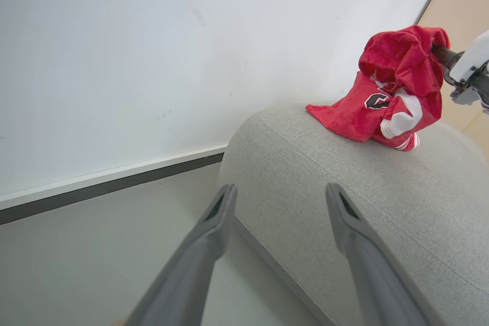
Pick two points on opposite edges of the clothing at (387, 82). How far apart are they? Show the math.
Actual size ~ 16.7 cm
Opposite edges: (360, 56), (431, 123)
Apparent size = sqrt((431 - 360)**2 + (123 - 56)**2) = 98 px
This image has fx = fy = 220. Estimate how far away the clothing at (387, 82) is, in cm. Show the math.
Distance from the camera = focal length * actual size / apparent size = 220 * 16.7 / 98 = 37.5 cm
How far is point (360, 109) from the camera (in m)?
0.403
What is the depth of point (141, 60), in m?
0.443
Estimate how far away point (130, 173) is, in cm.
57.3
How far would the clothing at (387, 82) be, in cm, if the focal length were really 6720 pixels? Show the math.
Distance from the camera = focal length * actual size / apparent size = 6720 * 16.7 / 98 = 1145.1 cm
